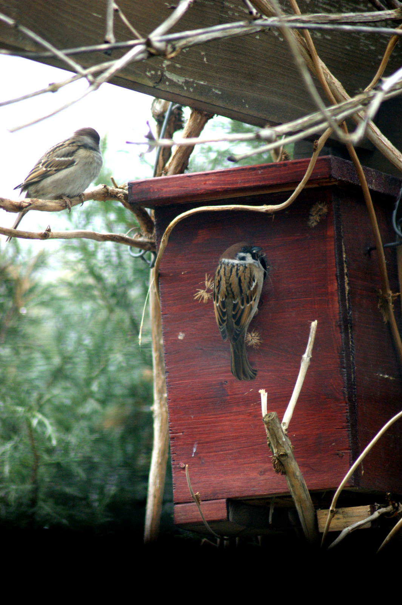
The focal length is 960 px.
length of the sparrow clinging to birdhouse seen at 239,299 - 14 centimetres
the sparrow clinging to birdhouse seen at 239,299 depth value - 95 centimetres
